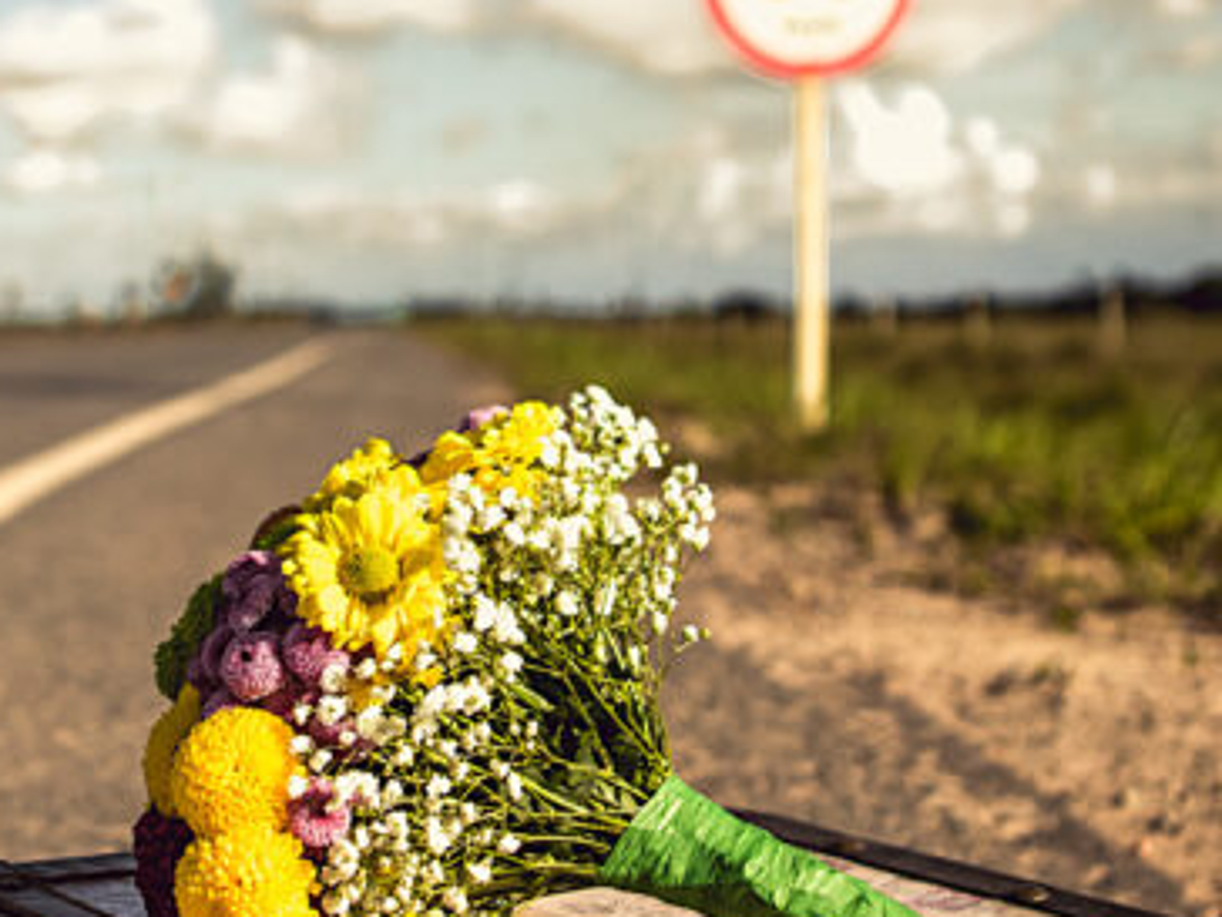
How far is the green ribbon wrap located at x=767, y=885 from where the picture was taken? 836 mm
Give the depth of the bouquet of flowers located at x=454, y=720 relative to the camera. 842 mm
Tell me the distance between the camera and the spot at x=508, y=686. 858 mm
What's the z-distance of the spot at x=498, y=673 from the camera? 853 mm
